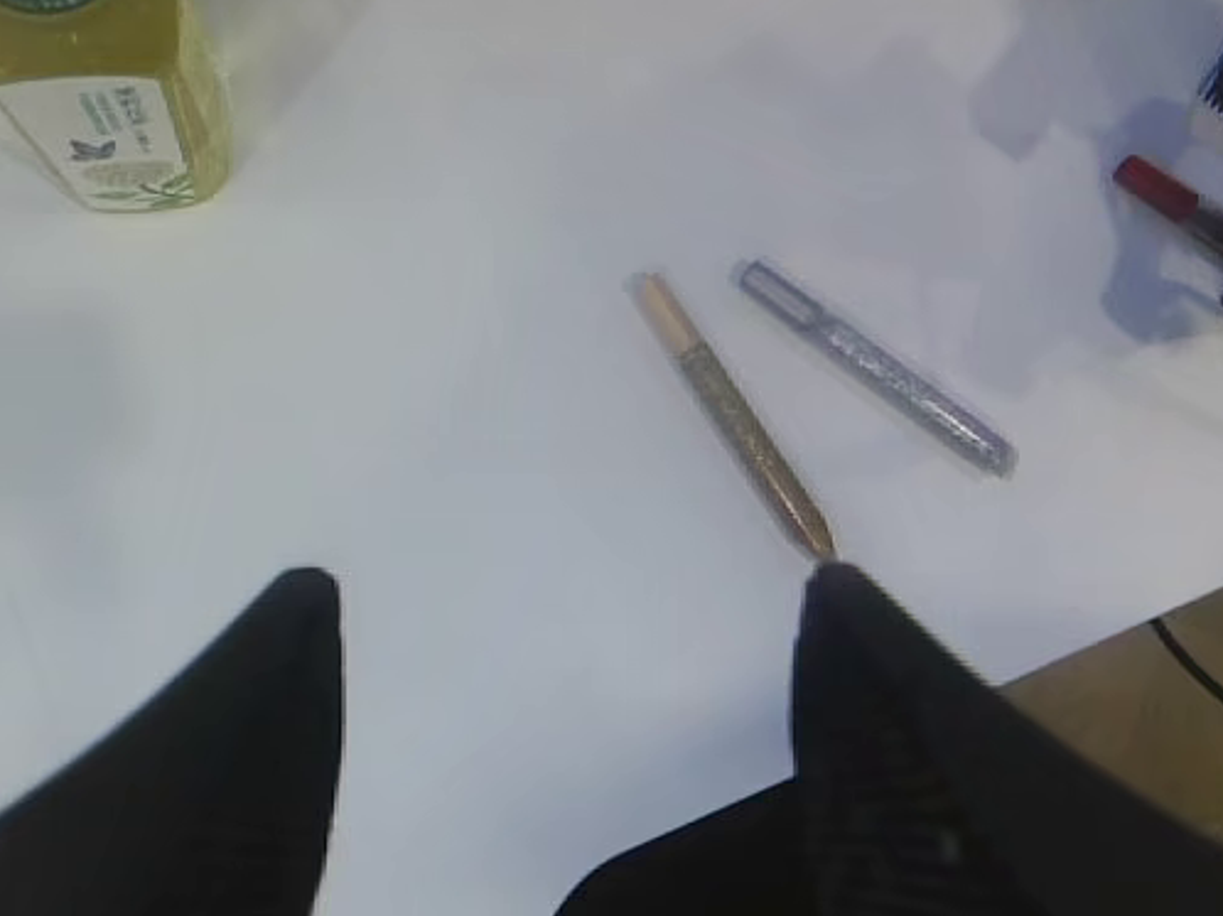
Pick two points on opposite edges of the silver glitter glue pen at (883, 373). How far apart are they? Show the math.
True span ≈ 12.9 cm
Edge pixels: (744, 271), (1012, 467)
Span in the image = √((1012 − 744)² + (467 − 271)²) = 332 px
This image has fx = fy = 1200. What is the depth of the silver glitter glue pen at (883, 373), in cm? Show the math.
Depth = focal length × true span ÷ span in the image = 1200 × 12.9 ÷ 332 = 46.6 cm
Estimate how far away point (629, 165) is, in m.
0.482
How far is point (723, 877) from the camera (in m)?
0.435
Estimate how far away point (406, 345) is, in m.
0.454
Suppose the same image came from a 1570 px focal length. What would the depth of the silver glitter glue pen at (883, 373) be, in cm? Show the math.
Depth = focal length × true span ÷ span in the image = 1570 × 12.9 ÷ 332 = 61.0 cm
